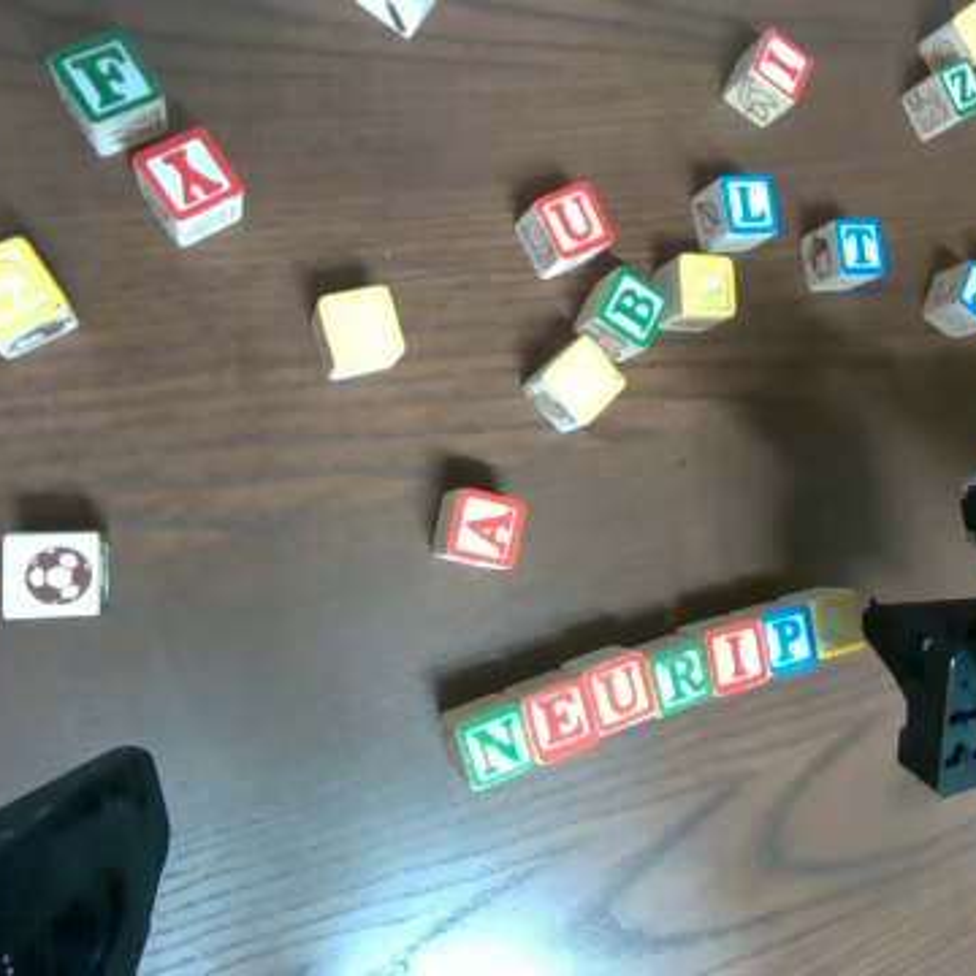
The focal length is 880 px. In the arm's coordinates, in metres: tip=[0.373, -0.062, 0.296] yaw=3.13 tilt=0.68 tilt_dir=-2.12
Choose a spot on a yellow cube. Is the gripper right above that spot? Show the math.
Yellow cube: pixel (356, 326)
Where the gripper would land: (305, 645)
Error right in the image ≈ 0.010 m
Error up in the image ≈ 0.131 m
Image right, in the arm's axes = (cos(yaw), sin(yaw)) = (cos(3.13), sin(3.13)) = (-1.000, 0.012)
Image up, in the arm's axes = (-sin(yaw), cos(yaw)) = (-0.012, -1.000)
Move = error right * image right + error up * image up = 0.010 * (-1.000, 0.012) + 0.131 * (-0.012, -1.000) = (-0.012, -0.131) m
Target = tip + move = (0.373, -0.062) + (-0.012, -0.131) = (0.361, -0.193) m
Distance to move = sqrt((-0.012)^2 + (-0.131)^2) = 0.132 m
Lined up (within 0.02 m)? 0.132 >= 0.02, so no
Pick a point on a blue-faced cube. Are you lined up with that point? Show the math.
Blue-faced cube: pixel (844, 253)
Where the gripper would land: (305, 645)
Error right in the image ≈ 0.258 m
Error up in the image ≈ 0.200 m
Image right, in the arm's axes = (cos(yaw), sin(yaw)) = (cos(3.13), sin(3.13)) = (-1.000, 0.012)
Image up, in the arm's axes = (-sin(yaw), cos(yaw)) = (-0.012, -1.000)
Move = error right * image right + error up * image up = 0.258 * (-1.000, 0.012) + 0.200 * (-0.012, -1.000) = (-0.260, -0.197) m
Target = tip + move = (0.373, -0.062) + (-0.260, -0.197) = (0.113, -0.259) m
Distance to move = sqrt((-0.260)^2 + (-0.197)^2) = 0.326 m
Lined up (within 0.02 m)? 0.326 >= 0.02, so no
